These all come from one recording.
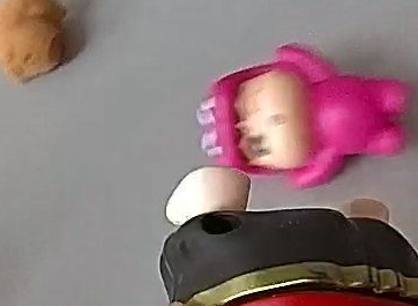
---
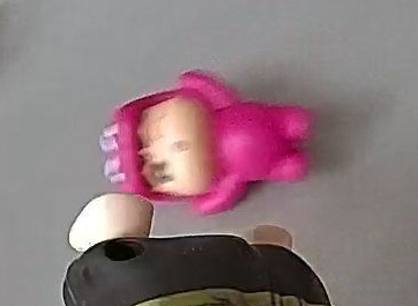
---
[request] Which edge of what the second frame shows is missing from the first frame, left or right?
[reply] right
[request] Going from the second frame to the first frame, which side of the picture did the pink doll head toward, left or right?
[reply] right
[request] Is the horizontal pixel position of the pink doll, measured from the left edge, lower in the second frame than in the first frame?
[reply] yes
